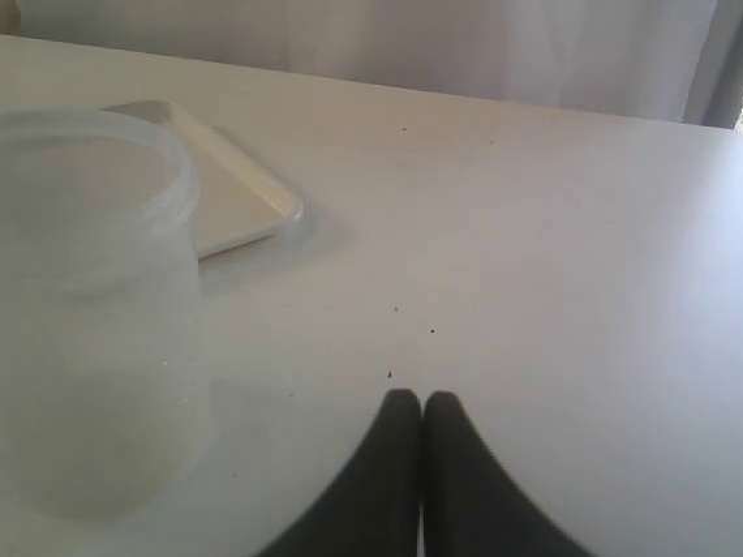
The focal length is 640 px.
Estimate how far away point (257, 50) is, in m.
0.630
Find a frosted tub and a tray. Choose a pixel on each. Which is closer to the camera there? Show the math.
Frosted tub: pixel (93, 300), depth ≈ 17.7 cm
Tray: pixel (241, 197), depth ≈ 41.9 cm
Compare the depths: 17.7 < 41.9
Closer: frosted tub
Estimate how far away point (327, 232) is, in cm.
39.9
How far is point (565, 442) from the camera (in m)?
0.282
